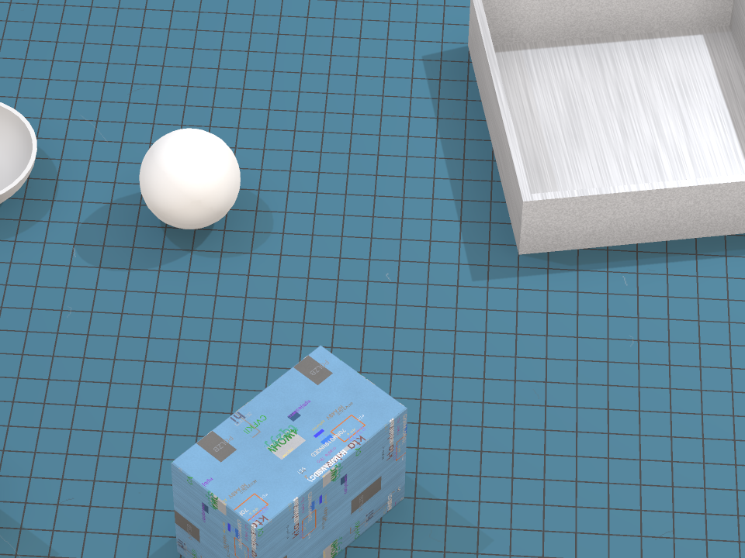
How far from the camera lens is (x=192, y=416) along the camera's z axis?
5.297ft

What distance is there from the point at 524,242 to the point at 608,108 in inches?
5.97

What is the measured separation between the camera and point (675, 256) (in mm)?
1712

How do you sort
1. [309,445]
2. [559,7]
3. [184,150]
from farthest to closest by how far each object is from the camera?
1. [559,7]
2. [184,150]
3. [309,445]

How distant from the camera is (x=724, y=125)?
179.3 cm

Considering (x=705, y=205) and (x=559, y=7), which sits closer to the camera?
(x=705, y=205)

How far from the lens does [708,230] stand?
172.0 cm

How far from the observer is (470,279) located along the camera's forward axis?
1696 mm

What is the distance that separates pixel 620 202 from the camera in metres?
1.688

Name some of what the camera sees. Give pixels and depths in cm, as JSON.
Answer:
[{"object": "box", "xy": [293, 468], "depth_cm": 147.7}]

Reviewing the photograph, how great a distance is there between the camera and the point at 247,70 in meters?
1.829

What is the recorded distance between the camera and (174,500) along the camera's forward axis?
4.936 ft

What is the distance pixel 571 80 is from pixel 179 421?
0.405 meters

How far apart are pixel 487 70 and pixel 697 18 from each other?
180 millimetres

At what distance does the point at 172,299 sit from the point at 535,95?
310 mm

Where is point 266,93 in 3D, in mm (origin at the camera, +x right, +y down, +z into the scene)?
(-74, -130, 1813)

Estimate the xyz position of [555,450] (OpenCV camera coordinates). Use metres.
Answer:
(0.113, 0.106, 1.600)

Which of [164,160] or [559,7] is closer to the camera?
[164,160]
